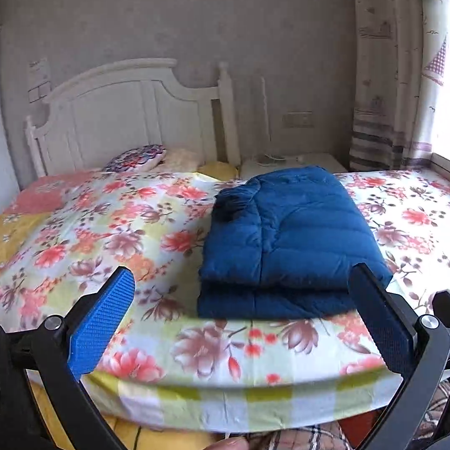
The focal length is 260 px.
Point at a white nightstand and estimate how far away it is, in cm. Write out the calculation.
Pixel: (250, 168)
Endpoints: (240, 169), (337, 162)
Size in pixels = √((337 − 240)² + (169 − 162)²) = 97 px
Physical size ≈ 51.9 cm
Distance = focal length × physical size / size in pixels = 260 × 51.9 / 97 = 139.1 cm
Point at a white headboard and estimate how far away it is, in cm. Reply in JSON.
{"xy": [114, 108], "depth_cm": 135.0}
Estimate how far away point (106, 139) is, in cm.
142.9
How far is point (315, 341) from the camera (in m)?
0.278
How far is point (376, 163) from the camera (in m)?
1.106
